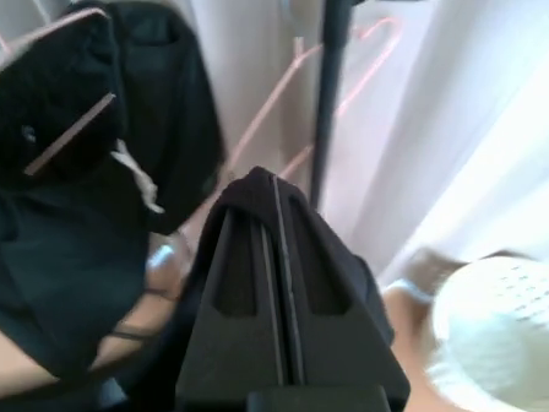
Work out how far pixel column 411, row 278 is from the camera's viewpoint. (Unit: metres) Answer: roughly 1.348 m
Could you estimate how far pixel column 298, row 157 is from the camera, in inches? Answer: roughly 33.4 in
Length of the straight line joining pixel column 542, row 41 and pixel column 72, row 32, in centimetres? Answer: roughly 56.7 cm
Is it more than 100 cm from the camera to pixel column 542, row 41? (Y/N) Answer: N
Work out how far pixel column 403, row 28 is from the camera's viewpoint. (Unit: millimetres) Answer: roughly 609 mm
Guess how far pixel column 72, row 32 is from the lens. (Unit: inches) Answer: roughly 17.7 in
